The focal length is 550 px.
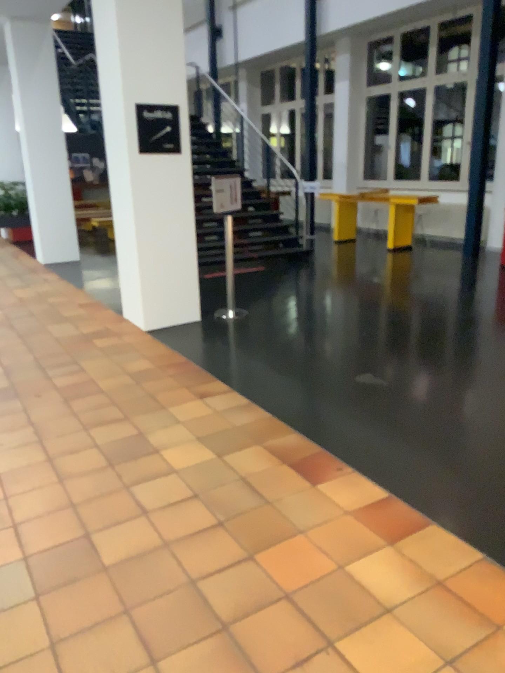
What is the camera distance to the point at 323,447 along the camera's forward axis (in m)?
2.96

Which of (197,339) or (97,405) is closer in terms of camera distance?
(97,405)

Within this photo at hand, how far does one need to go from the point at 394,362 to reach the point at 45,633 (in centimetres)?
303

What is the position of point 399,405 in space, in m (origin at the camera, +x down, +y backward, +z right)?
(0.48, -3.44, 0.93)

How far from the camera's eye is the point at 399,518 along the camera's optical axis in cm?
235

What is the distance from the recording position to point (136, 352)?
4.54 m

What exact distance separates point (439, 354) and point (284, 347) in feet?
4.05

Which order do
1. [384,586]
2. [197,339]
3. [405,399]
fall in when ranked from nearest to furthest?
1. [384,586]
2. [405,399]
3. [197,339]

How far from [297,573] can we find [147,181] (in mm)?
3792

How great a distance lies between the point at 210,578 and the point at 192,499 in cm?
53

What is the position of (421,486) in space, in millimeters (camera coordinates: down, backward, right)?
(735, -2566, 792)

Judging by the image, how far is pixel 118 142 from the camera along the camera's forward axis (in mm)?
4879

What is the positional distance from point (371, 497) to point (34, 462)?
1736 mm

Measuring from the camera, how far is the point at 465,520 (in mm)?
2301

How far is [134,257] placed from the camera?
4984 mm

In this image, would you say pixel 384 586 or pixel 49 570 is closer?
pixel 384 586

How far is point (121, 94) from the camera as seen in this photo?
4.73 meters

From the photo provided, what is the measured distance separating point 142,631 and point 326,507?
0.96 m

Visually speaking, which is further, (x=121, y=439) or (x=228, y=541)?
(x=121, y=439)

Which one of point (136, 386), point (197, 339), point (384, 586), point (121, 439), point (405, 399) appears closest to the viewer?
point (384, 586)

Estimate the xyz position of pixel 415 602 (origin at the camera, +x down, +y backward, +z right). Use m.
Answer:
(0.94, -1.89, 0.57)

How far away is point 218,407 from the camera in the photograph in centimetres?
349

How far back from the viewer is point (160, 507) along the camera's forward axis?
247 cm
